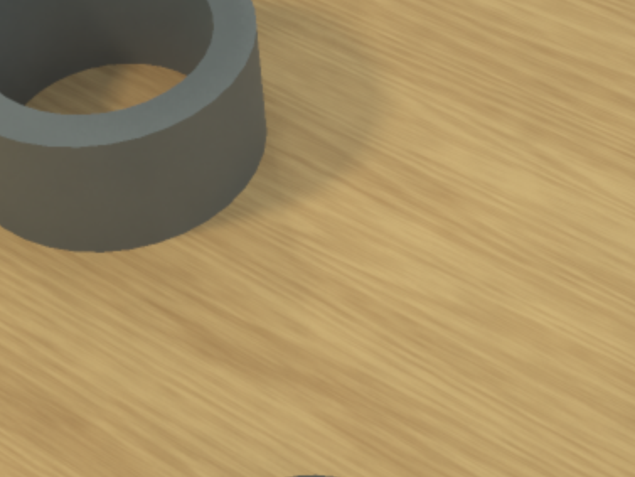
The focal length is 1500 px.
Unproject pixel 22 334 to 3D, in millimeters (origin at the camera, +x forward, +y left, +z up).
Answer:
(467, 90, -29)

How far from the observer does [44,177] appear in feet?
1.520

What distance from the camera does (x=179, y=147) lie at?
463 millimetres

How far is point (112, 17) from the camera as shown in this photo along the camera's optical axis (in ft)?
1.737

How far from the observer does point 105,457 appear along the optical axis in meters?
0.436

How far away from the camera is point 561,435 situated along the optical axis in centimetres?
43.3

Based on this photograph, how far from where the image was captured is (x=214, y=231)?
0.491 meters

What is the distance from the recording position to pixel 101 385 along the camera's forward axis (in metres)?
0.453

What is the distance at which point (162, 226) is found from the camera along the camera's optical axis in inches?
19.05

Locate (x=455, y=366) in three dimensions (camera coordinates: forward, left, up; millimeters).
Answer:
(451, -41, -38)

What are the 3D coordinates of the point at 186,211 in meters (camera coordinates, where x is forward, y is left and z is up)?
(0.484, 0.042, 0.009)

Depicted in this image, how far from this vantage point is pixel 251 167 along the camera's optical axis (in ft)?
1.650
